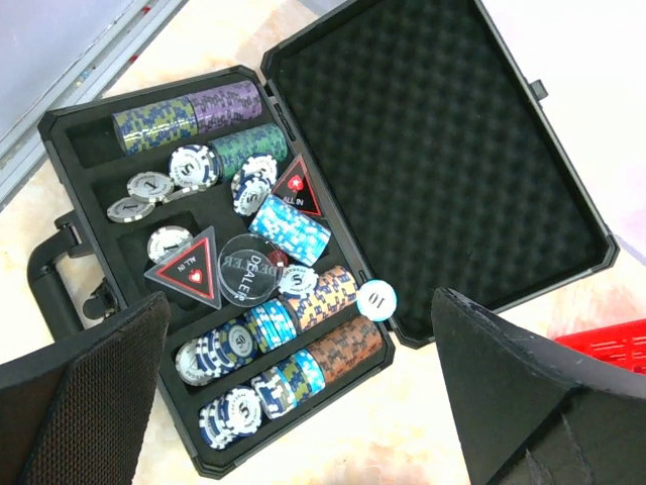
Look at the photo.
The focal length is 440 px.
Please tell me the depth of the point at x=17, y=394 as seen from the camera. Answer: Roughly 6.5 cm.
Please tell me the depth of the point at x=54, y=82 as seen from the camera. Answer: Roughly 43.7 cm.
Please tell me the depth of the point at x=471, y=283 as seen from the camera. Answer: Roughly 43.5 cm.
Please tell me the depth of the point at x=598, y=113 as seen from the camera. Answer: Roughly 56.7 cm.
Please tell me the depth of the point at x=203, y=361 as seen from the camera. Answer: Roughly 35.4 cm.
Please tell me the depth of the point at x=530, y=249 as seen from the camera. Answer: Roughly 42.3 cm.
